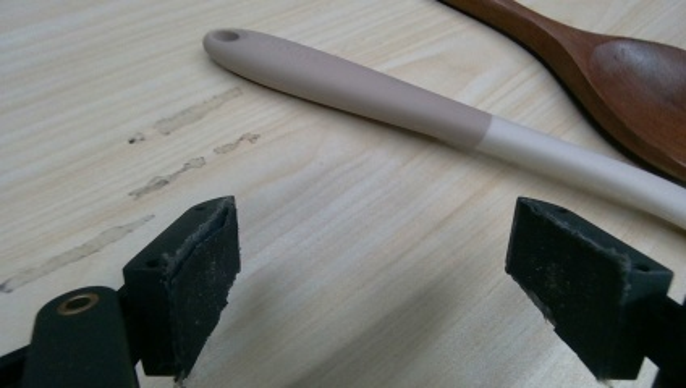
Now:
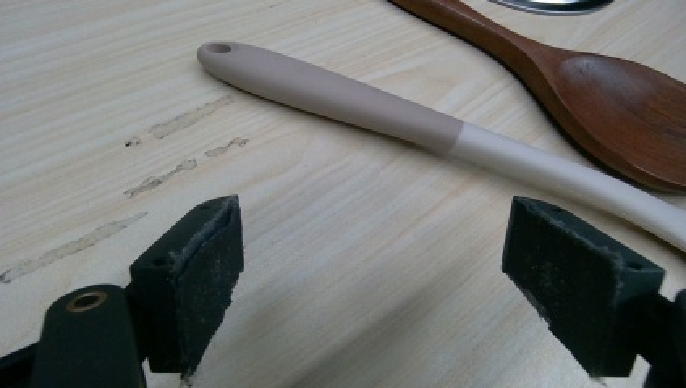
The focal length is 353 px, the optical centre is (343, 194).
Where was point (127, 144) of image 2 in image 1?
[130, 141]
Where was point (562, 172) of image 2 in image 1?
[598, 169]
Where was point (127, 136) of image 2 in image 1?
[130, 132]
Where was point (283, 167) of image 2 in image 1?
[297, 164]
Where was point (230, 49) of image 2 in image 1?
[238, 36]
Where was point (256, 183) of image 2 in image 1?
[269, 182]
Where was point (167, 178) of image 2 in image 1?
[174, 178]
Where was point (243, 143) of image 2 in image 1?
[254, 138]
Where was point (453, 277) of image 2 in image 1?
[481, 283]
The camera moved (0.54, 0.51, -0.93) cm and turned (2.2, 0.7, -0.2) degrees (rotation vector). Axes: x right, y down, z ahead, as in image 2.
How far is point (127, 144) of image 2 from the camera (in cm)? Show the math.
In image 1: (130, 141)
Lens distortion: small
With the camera's turn undone = (130, 141) rotated by (-2.2, -0.7, 0.2) degrees = (125, 154)
Parallax in y = 154 - 144 = 10 px
Pixels from centre = 154 - 194 = -40 px
Depth = (focal length * move down - pixels from centre * move ahead) / parallax = (353 * 0.51 - (-40) * (-0.93)) / 10 = (180.03 - 37.2) / 10 = 142.83 / 10 = 14.3 cm
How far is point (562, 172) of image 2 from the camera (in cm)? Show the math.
In image 1: (598, 169)
Lens distortion: small
With the camera's turn undone = (598, 169) rotated by (-2.2, -0.7, 0.2) degrees = (591, 184)
Parallax in x = 591 - 562 = 29 px
Pixels from centre = 591 - 343 = 248 px
Depth = (focal length * move right - pixels from centre * move ahead) / parallax = (353 * 0.54 - 248 * (-0.93)) / 29 = (190.62 - (-230.64)) / 29 = 421.26 / 29 = 14.5 cm
